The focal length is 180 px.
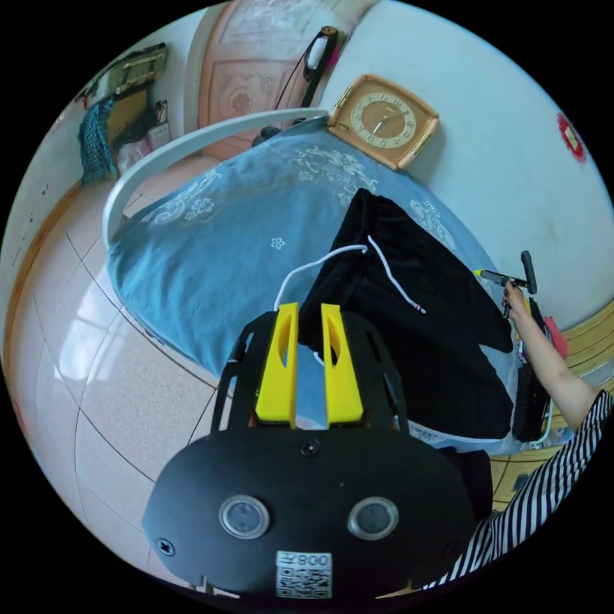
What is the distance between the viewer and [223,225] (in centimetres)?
26.9

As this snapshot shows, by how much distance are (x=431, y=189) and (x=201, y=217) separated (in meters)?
1.053

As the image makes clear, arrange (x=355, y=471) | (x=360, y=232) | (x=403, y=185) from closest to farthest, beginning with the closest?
(x=355, y=471) → (x=360, y=232) → (x=403, y=185)

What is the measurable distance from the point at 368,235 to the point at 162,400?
1078 millimetres

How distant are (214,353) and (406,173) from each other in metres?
1.039

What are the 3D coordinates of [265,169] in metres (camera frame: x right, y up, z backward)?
(-0.111, 0.352, -0.350)

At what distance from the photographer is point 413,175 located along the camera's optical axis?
673mm

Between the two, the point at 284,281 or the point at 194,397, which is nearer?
the point at 284,281

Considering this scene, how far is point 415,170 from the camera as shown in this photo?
645mm

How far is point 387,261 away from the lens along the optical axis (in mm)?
340

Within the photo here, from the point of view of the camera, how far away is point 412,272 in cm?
35.7

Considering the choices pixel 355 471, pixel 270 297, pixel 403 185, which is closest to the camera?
pixel 355 471

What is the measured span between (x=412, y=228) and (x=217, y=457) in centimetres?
56.6

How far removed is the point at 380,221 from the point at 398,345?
0.283 meters

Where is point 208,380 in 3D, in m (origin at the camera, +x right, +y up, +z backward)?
(-0.500, -0.322, -0.756)

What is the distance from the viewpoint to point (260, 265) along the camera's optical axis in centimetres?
26.7

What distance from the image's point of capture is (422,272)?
374 mm

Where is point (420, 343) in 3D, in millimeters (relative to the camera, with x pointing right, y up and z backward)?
(206, -57, -301)

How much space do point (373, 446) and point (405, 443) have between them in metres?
0.012

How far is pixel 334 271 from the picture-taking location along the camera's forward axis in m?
0.286

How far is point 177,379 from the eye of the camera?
705 millimetres

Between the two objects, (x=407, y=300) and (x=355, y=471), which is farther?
(x=407, y=300)

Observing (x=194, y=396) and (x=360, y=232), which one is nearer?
(x=360, y=232)
